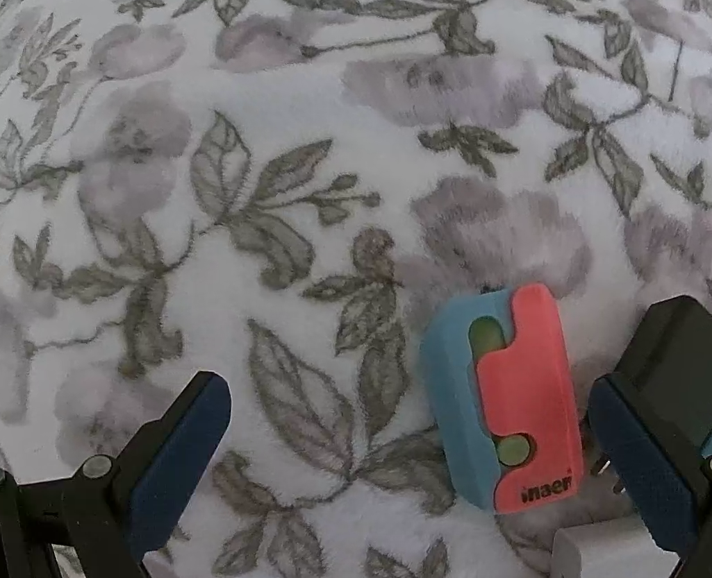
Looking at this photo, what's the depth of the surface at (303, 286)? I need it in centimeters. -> Approximately 15.0 cm
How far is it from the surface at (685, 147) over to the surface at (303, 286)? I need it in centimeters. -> Approximately 17.6 cm
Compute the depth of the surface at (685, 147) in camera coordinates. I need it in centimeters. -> Approximately 14.2 cm
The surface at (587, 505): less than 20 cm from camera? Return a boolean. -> True
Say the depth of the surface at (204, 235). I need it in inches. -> Approximately 6.1 in
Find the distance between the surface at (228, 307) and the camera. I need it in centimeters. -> Approximately 15.0 cm
